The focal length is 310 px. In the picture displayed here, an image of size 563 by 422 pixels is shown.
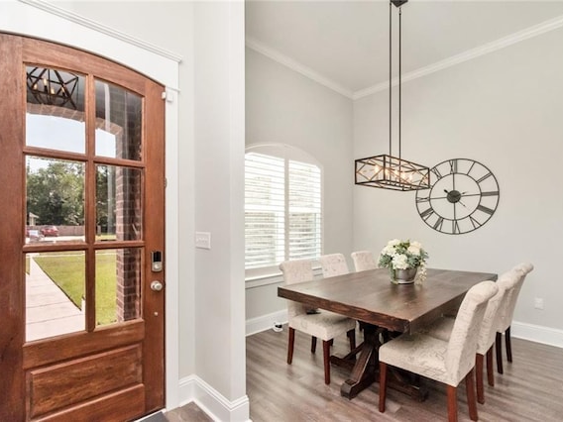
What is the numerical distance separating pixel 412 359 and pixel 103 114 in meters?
2.61

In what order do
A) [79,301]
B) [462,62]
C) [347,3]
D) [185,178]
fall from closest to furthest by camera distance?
[79,301] < [185,178] < [347,3] < [462,62]

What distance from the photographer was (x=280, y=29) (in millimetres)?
3576

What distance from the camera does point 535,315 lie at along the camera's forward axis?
3484mm

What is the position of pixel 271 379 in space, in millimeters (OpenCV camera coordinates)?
(-87, 1481, 2692)

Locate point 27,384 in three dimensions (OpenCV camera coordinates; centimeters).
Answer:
(-140, 96, 174)

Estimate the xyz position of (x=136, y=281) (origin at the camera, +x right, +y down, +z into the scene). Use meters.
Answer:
(-1.00, 0.49, 2.15)

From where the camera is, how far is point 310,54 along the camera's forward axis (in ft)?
13.5

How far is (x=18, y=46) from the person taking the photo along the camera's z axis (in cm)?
174

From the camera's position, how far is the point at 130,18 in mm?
2145

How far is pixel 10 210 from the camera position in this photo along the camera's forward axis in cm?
171

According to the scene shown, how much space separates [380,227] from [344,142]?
1.56 meters

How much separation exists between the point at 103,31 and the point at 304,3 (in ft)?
6.67

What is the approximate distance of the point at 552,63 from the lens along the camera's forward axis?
3.39m

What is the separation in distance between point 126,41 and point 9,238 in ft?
4.65

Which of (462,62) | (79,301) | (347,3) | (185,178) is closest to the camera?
(79,301)

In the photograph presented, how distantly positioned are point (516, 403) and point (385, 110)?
407cm

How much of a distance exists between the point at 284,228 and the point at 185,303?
2.12 m

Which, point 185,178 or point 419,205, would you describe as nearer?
point 185,178

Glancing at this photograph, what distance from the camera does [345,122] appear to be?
5232 mm

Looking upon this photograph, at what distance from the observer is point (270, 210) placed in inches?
162

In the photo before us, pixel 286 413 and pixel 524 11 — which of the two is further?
pixel 524 11

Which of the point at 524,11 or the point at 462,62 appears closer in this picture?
the point at 524,11
